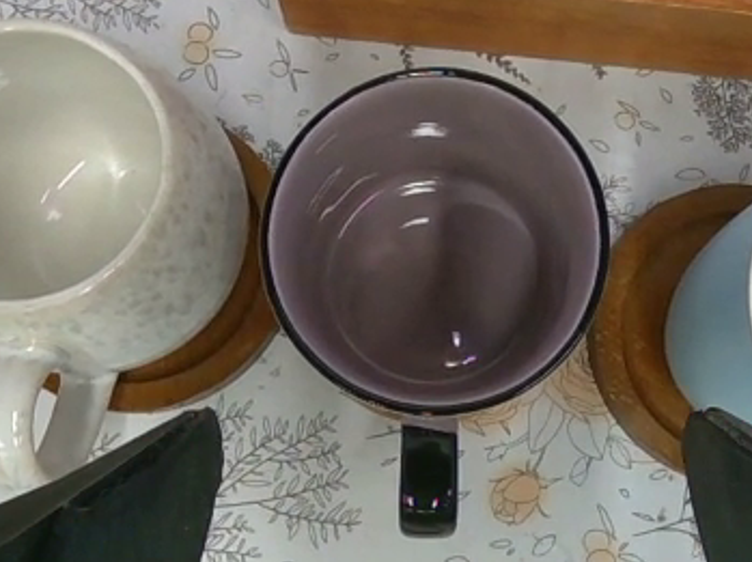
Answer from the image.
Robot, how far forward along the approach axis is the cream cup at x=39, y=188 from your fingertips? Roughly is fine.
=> 0.13 m.
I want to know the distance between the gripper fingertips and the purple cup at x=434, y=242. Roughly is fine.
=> 0.15 m.
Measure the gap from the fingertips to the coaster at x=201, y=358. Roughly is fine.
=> 0.16 m.
